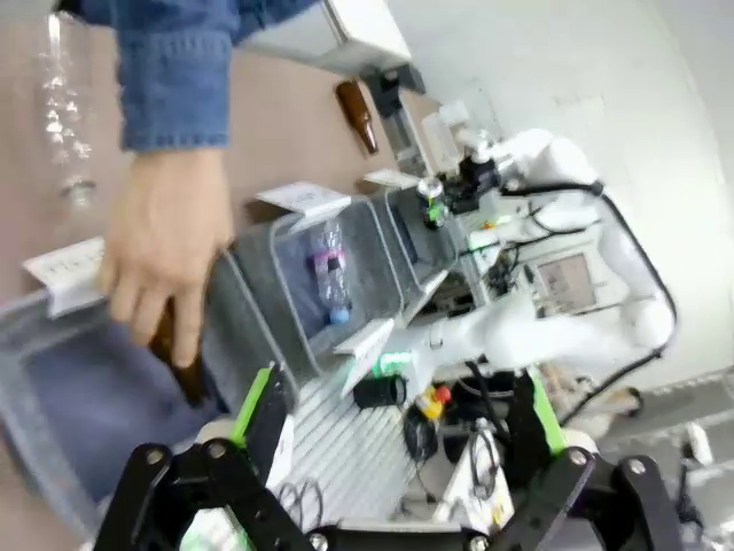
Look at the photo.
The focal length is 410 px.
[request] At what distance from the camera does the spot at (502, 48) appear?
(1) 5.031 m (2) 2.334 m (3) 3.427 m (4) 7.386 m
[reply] (3)
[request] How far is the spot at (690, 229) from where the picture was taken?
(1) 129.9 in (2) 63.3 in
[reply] (1)
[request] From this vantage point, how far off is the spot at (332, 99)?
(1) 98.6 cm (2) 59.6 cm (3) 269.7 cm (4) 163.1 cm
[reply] (1)
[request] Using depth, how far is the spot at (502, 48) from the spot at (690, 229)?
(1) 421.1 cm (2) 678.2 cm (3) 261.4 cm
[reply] (3)
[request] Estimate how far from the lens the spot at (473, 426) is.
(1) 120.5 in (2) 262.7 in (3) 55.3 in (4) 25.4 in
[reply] (3)
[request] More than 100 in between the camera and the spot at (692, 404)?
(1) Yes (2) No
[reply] (1)
